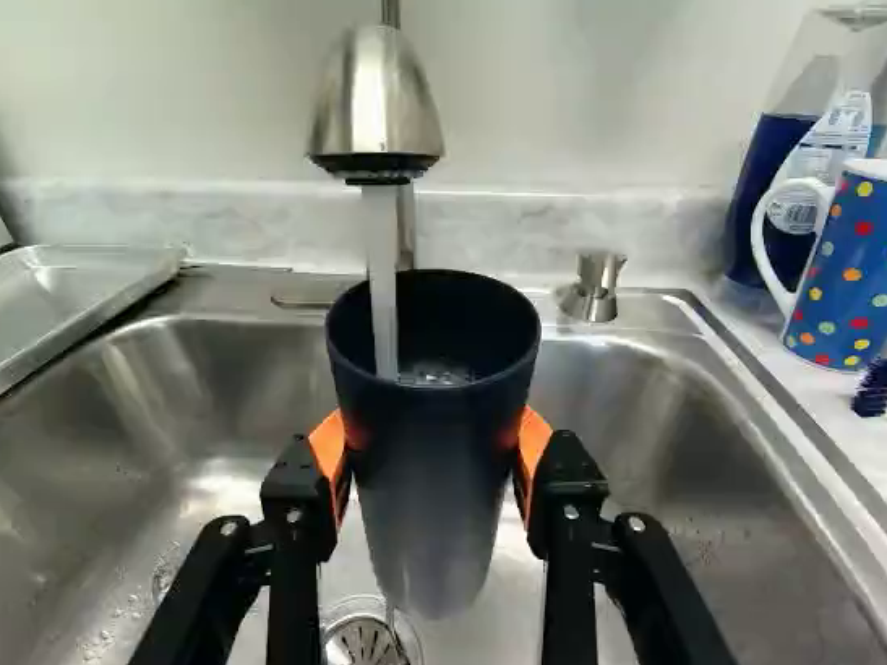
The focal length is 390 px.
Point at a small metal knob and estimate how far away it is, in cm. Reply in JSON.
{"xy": [595, 287], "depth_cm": 35.8}
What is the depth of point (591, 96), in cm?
37.4
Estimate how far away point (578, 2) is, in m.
0.335
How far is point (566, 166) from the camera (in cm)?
41.1
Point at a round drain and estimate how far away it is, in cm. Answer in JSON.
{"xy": [367, 664], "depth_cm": 32.7}
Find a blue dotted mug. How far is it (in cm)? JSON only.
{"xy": [868, 266], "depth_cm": 25.9}
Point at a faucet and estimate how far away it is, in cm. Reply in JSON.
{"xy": [377, 96], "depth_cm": 13.2}
